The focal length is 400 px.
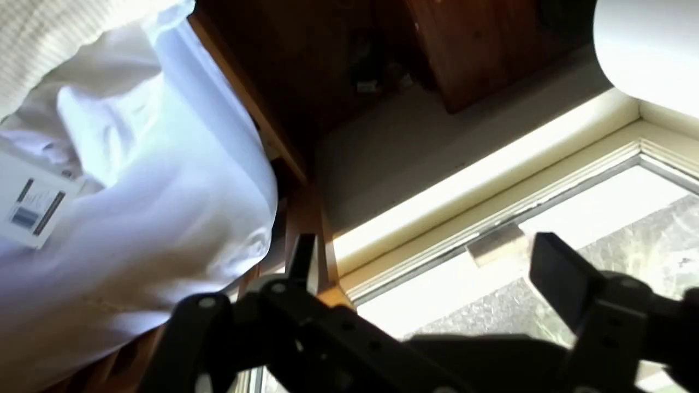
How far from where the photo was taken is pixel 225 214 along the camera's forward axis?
2.021ft

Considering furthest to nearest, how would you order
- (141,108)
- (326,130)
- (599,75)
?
1. (326,130)
2. (599,75)
3. (141,108)

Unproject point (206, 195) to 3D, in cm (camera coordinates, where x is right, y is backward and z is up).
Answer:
(-21.5, -58.9, 0.6)

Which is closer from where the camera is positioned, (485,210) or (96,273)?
(96,273)

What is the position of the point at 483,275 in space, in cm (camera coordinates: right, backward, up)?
(23.2, -71.0, -13.6)

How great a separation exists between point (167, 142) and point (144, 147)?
29 mm

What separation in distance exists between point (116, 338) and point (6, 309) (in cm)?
16.0

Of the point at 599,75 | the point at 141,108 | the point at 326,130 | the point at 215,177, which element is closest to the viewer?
the point at 141,108

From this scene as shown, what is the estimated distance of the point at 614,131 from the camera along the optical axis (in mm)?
720

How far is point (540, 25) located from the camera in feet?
2.59

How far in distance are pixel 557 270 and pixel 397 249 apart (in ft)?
2.14

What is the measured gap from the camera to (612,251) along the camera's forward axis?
0.64m

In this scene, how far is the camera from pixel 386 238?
0.78 metres

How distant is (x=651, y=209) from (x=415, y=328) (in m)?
0.43

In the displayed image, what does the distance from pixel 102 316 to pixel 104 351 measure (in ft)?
0.30

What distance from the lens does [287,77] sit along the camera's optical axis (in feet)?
3.84

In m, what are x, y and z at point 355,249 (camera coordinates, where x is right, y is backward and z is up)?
(0.005, -0.782, -0.098)

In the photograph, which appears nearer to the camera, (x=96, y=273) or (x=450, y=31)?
(x=96, y=273)

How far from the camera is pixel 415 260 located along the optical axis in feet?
2.50

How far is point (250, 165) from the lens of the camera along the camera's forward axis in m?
0.65

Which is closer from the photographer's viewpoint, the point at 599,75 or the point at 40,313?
the point at 40,313

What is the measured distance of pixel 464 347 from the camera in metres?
0.09

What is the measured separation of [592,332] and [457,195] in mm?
673
